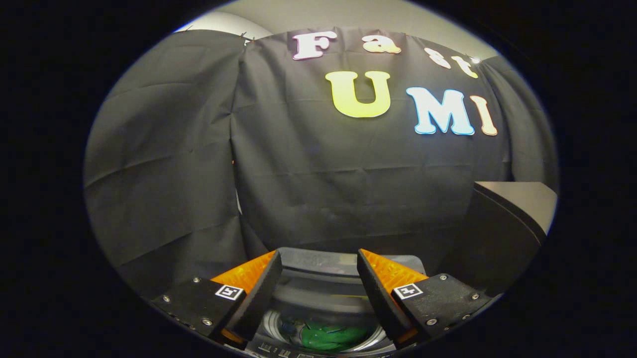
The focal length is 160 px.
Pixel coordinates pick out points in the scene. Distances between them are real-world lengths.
What is the direct line distance between the point at (447, 158) and the point at (363, 231)? No need to be exact.
60 centimeters
Does the point at (447, 158) lie beyond 40 centimeters of the camera? (Y/N)
Y
Verify: the point at (201, 174) has smaller depth from the camera than the point at (409, 119). (Y/N)
Y
Can you tell how far the point at (347, 162) is from the camera? No need to be exact.
72 centimeters
Give the depth of the point at (254, 201) relative to the camera. No need to be exact.
68 centimeters
What's the camera depth reading for the point at (363, 231)? No need to be exact.
77 centimeters
